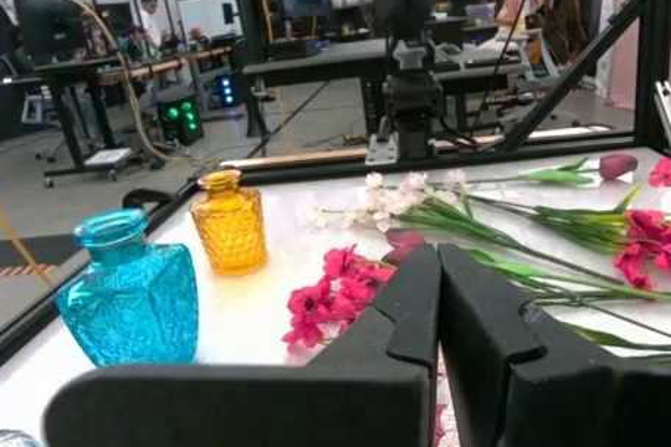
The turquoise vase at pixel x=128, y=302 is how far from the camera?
12.5 inches.

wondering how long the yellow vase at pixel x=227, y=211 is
4.5 inches.

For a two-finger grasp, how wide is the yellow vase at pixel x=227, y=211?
2.6 inches.

